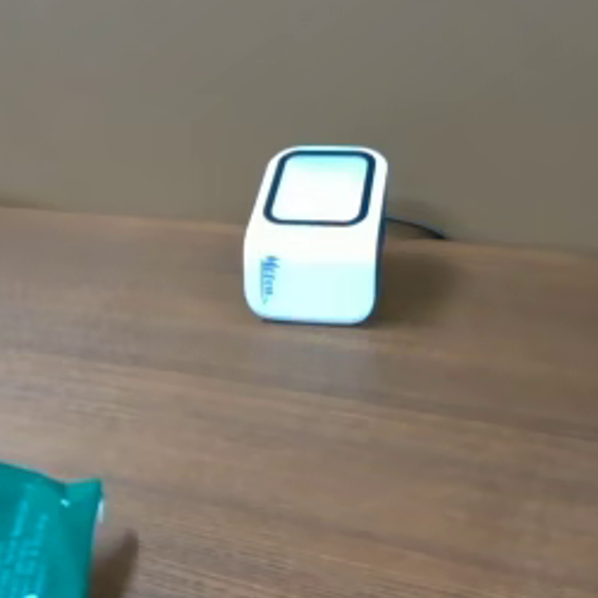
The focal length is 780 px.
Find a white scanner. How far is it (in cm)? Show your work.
Location: (316, 221)
Edge pixels: (248, 229), (382, 238)
Size in pixels = sqrt((382 - 248)^2 + (238 - 229)^2) = 134 px
Actual size ≈ 9.0 cm
Depth = focal length * actual size / size in pixels = 780 * 9.0 / 134 = 52.4 cm
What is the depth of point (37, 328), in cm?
54.6
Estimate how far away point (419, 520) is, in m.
0.357
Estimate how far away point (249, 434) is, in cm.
42.3
